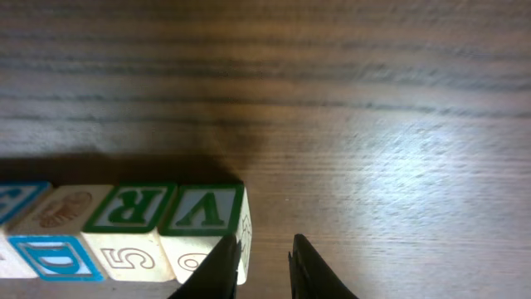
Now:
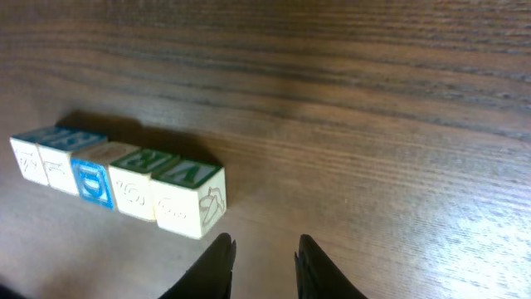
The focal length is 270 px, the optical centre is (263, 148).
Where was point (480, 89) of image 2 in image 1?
[409, 66]
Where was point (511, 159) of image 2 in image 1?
[439, 133]
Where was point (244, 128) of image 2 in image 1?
[152, 142]
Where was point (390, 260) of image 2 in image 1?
[338, 242]
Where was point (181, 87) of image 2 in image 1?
[46, 103]
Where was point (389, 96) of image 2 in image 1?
[318, 84]
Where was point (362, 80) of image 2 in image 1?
[284, 68]
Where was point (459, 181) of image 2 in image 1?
[394, 160]
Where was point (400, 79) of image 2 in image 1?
[327, 63]
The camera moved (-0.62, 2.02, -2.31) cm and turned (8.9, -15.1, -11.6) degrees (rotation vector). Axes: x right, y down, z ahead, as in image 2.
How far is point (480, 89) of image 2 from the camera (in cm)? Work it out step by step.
Same point in image 1: (409, 66)
Lens distortion: small
With the camera's turn undone = (409, 66) rotated by (-8.9, 15.1, 11.6) degrees = (525, 142)
Shift in y = 142 − 89 = 53 px
Pixels from centre = 142 − 148 = -6 px
Depth = (focal length × move down − pixels from centre × move ahead) / shift = (270 × 2.02 − (-6) × (-2.31)) / 53 = (545.4 − 13.86) / 53 = 531.54 / 53 = 10.0 cm
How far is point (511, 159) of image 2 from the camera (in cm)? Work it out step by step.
Same point in image 1: (439, 133)
Lens distortion: small
With the camera's turn undone = (439, 133) rotated by (-8.9, 15.1, 11.6) degrees = (563, 231)
Shift in y = 231 − 159 = 72 px
Pixels from centre = 231 − 148 = 83 px
Depth = (focal length × move down − pixels from centre × move ahead) / shift = (270 × 2.02 − 83 × (-2.31)) / 72 = (545.4 − (-191.73)) / 72 = 737.13 / 72 = 10.2 cm
